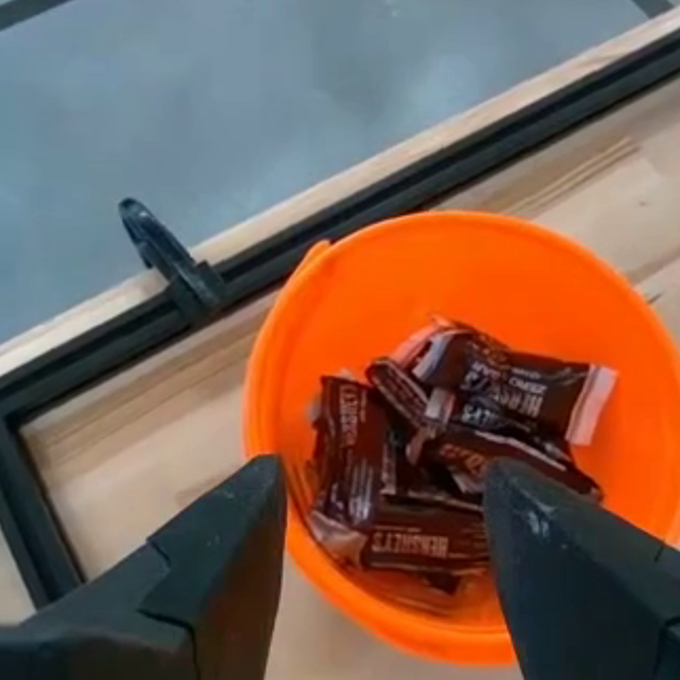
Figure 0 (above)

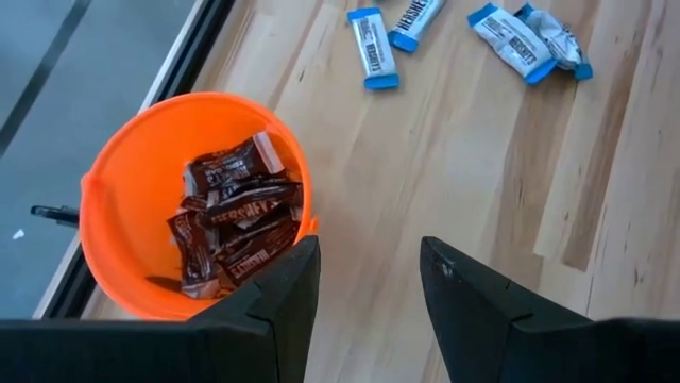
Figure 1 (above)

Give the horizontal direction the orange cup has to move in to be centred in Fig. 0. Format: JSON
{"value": "left"}
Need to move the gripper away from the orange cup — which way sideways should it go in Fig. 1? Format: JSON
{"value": "right"}
